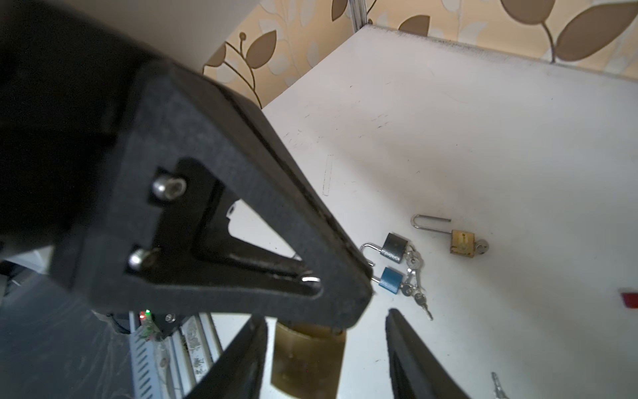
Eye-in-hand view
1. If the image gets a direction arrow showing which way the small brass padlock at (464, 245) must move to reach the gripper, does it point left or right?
left
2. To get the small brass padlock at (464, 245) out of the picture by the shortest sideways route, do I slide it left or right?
right
